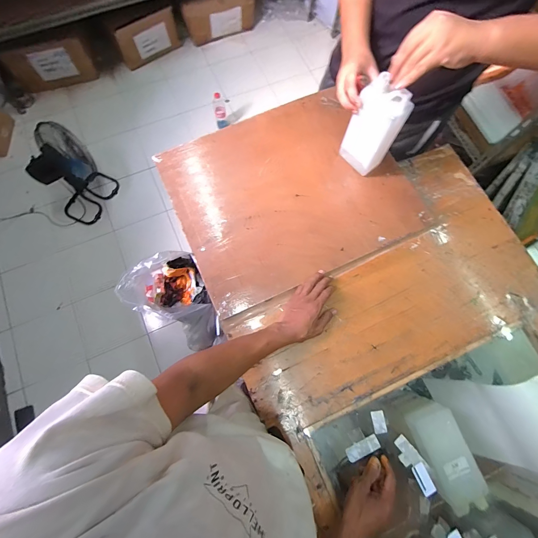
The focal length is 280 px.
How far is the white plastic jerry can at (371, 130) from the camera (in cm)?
63.9
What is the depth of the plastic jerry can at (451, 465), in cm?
65.4
